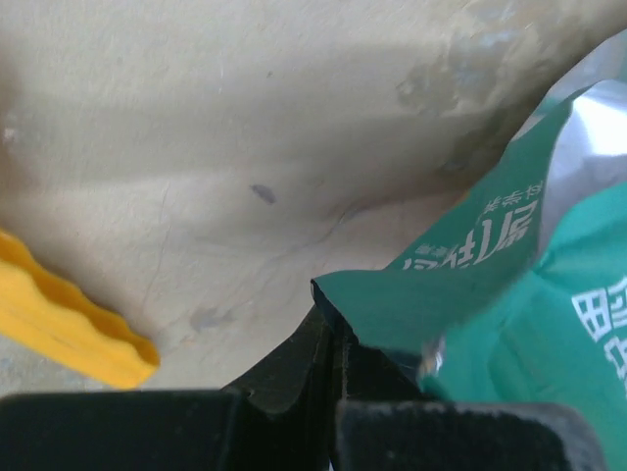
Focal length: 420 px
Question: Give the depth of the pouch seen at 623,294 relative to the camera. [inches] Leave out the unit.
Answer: 3.5

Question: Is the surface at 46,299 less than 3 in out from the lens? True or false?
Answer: False.

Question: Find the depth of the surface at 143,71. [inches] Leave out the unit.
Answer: 6.2

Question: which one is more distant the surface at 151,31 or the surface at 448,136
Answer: surface at 448,136

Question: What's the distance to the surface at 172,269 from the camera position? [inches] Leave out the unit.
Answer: 8.1

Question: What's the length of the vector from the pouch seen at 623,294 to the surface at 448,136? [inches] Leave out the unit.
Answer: 5.8

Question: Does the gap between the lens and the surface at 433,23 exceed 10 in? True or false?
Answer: False.

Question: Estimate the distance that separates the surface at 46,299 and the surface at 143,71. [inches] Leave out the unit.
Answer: 3.5

